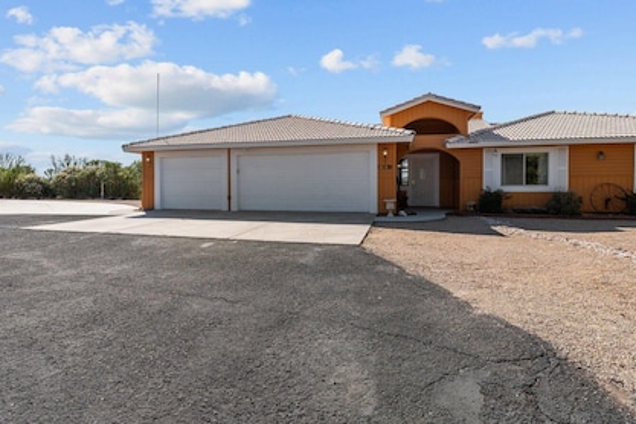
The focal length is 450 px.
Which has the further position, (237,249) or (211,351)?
(237,249)

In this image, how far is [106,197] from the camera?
25737 millimetres

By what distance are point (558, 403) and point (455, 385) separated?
64 centimetres

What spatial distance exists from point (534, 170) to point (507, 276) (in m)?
11.2

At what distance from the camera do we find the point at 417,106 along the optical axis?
1841 centimetres

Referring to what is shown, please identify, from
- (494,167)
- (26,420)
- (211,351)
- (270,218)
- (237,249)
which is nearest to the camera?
(26,420)

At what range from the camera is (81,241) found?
9263 millimetres

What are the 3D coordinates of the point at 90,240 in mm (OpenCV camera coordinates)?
(-4958, 610, 9490)

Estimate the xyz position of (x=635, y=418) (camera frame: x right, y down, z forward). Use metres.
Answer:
(1.96, 1.28, 3.09)

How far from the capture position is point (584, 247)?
9.67m

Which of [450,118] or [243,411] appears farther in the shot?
[450,118]

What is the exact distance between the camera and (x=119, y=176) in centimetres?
2572

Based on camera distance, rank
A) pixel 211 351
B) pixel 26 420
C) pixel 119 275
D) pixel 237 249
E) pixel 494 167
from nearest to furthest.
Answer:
pixel 26 420
pixel 211 351
pixel 119 275
pixel 237 249
pixel 494 167

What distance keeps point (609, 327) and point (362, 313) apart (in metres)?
2.39

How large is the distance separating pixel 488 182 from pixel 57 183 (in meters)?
23.0

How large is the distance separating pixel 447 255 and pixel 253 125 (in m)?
11.8

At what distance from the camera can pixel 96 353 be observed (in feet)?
12.1

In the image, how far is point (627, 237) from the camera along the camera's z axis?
36.5 feet

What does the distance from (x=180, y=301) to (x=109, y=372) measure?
1.84m

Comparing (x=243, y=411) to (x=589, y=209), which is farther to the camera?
(x=589, y=209)

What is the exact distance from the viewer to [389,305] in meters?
5.23

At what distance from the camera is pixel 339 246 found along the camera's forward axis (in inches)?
357

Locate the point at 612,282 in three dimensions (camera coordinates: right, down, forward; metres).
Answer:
(4.00, 0.96, 6.68)
